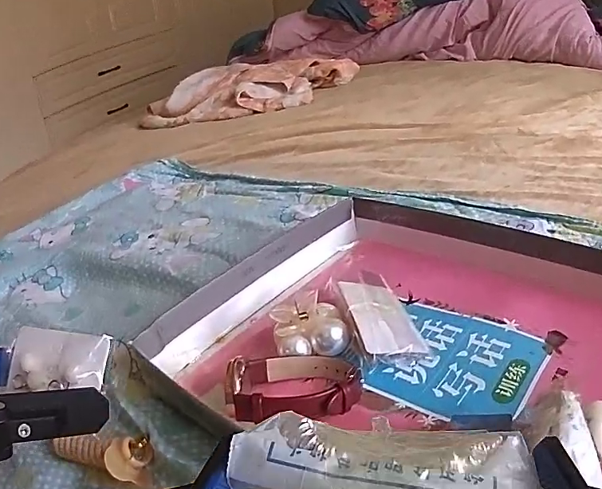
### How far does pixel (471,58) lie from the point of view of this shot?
134.7 cm

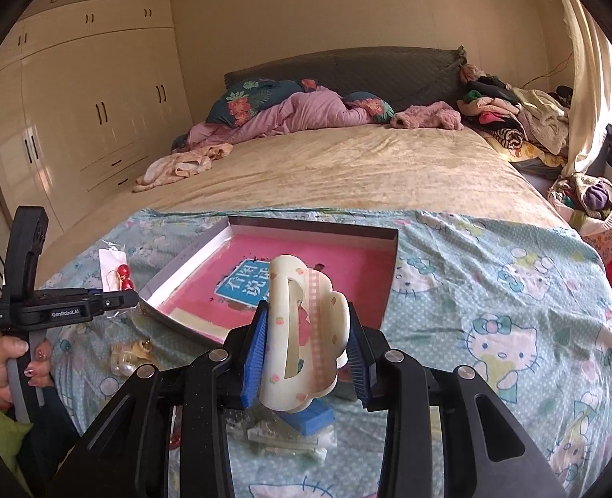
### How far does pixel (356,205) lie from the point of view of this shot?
47.7 cm

